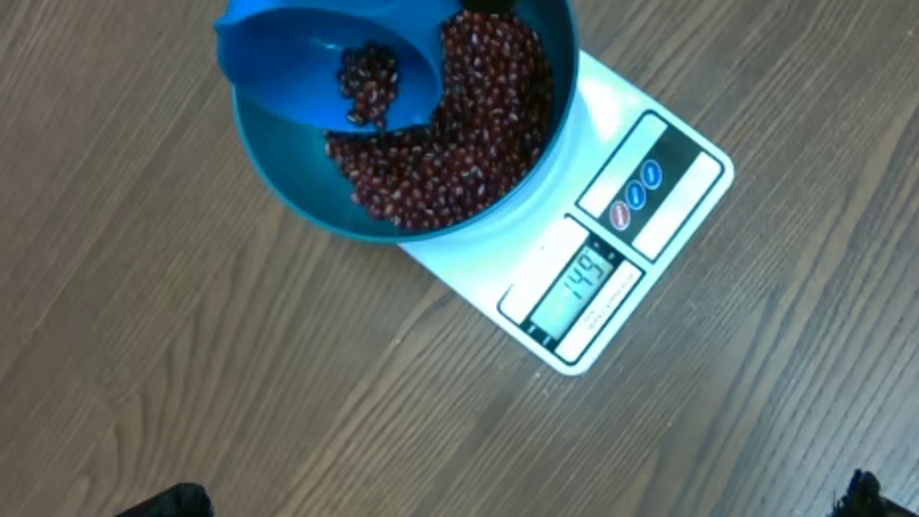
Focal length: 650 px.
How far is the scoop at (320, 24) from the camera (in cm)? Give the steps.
Physical size ≈ 7.5 cm
Edge pixels: (230, 5), (441, 51)
Apparent size = √((441 − 230)² + (51 − 5)²) = 216 px
Depth = focal length × physical size ÷ apparent size = 650 × 7.5 ÷ 216 = 22.6 cm
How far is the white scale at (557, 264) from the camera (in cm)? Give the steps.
Physical size ≈ 15.2 cm
Edge pixels: (489, 315), (657, 102)
Apparent size = √((657 − 489)² + (315 − 102)²) = 271 px
Depth = focal length × physical size ÷ apparent size = 650 × 15.2 ÷ 271 = 36.5 cm
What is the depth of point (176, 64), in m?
0.432
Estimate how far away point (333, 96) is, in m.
0.281
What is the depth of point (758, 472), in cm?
35.9
